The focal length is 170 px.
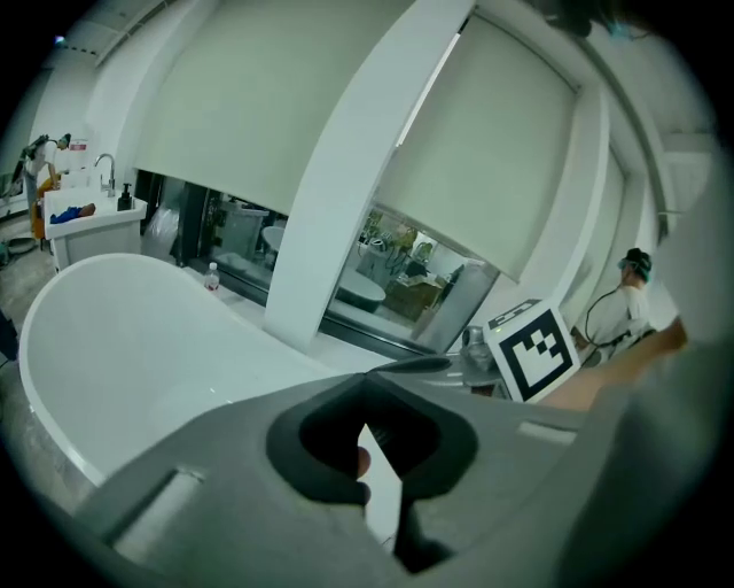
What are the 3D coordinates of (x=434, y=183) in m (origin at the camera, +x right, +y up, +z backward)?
(0.240, 0.403, -0.551)

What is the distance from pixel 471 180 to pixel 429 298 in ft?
2.395

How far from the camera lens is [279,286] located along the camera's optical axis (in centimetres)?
56.8

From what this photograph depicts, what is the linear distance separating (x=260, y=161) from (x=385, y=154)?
0.478 metres

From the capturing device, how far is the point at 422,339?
45.34 inches

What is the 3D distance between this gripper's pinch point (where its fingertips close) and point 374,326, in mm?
986

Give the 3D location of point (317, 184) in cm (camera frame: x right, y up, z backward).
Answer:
(-15.1, 32.3, -45.5)

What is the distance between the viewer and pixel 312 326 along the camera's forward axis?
62.2cm

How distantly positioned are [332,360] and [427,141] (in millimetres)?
992

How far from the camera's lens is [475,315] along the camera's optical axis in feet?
3.095

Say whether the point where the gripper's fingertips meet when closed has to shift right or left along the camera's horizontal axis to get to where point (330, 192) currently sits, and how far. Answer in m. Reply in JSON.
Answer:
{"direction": "left", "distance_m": 0.118}

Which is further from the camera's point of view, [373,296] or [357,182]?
[373,296]

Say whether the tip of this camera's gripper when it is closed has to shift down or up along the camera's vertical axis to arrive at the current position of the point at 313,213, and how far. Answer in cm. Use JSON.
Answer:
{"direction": "up", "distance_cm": 29.6}

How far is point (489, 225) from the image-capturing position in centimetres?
59.3

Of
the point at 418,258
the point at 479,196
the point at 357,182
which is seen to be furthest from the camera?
the point at 418,258

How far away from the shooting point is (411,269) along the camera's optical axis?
1055mm

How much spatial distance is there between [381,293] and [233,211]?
109.8cm

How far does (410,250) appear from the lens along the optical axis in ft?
3.326

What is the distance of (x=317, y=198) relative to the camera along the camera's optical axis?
0.469 meters

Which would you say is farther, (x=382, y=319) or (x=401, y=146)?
(x=382, y=319)

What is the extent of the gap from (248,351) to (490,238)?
3.414ft

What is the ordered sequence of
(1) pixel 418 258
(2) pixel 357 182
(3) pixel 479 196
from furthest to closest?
(1) pixel 418 258
(3) pixel 479 196
(2) pixel 357 182

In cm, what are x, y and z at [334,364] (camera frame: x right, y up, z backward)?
(-15.6, -32.7, -75.5)

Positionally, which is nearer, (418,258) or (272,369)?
(272,369)

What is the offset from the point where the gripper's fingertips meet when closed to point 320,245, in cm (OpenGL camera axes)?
(-15.6, 20.3, -40.9)

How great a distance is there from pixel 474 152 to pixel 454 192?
0.656 ft

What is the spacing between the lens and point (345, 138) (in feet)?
1.329
